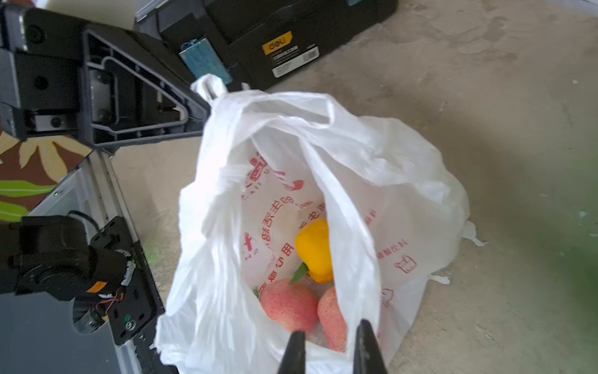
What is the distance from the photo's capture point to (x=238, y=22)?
1.298 feet

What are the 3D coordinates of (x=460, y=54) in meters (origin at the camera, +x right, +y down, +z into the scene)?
(0.243, -0.186, 0.405)

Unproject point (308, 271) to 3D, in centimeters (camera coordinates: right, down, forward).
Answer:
(1.2, 9.5, 32.9)

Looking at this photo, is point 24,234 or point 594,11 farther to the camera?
point 594,11

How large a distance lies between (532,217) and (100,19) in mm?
422

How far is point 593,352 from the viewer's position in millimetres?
242

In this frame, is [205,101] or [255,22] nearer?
[205,101]

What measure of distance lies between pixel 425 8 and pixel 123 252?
2.072 ft

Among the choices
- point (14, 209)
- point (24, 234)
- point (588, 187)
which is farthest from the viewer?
point (14, 209)

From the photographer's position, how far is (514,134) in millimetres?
337

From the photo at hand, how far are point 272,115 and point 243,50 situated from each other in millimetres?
328

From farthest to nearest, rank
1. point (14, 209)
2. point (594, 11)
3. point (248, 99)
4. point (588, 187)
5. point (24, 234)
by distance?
point (14, 209)
point (594, 11)
point (24, 234)
point (588, 187)
point (248, 99)

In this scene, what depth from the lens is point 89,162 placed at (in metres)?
0.612

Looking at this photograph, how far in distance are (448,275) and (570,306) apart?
0.109 metres

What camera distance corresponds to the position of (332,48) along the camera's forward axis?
48.5 centimetres

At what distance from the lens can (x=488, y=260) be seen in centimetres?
29.7

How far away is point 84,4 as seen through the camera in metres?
0.164

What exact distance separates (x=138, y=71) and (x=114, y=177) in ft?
1.643

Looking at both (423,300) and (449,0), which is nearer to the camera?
(423,300)

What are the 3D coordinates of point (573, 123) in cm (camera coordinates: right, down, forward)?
(33.0, -7.1, 31.8)

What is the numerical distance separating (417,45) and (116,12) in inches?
16.31

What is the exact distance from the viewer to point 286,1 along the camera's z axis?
39.5cm

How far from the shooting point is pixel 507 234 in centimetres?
29.9
